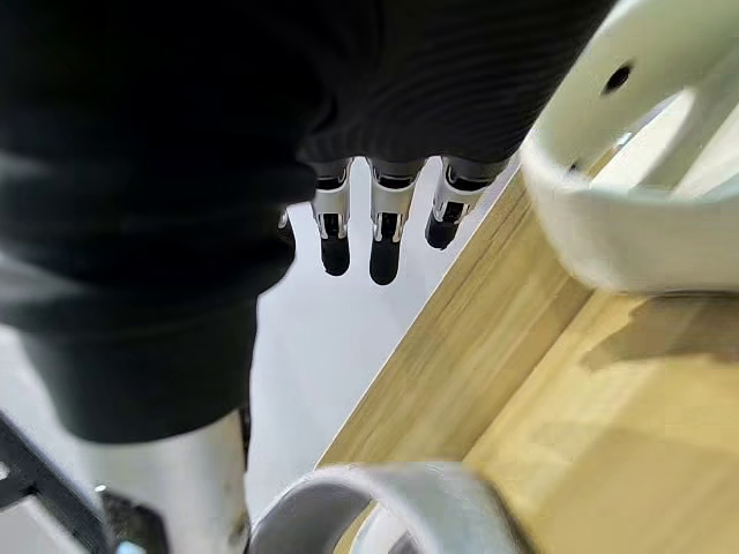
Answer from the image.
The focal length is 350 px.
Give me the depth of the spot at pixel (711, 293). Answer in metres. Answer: Roughly 0.091 metres.
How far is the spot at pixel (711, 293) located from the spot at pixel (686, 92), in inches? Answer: Best guess: 5.7 inches.
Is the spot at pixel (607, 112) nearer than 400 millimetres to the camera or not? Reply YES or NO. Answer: YES
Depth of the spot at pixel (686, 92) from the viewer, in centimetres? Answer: Looks like 16.9 centimetres.
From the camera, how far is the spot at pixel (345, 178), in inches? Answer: 4.8 inches, roughly.
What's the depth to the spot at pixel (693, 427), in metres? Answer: About 0.076 metres from the camera.
